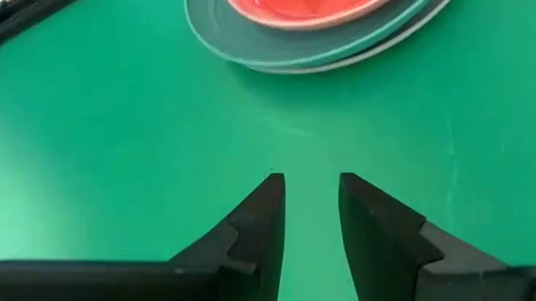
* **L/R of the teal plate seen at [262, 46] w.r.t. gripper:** Left
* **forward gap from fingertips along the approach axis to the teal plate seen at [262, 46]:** 20.6 centimetres
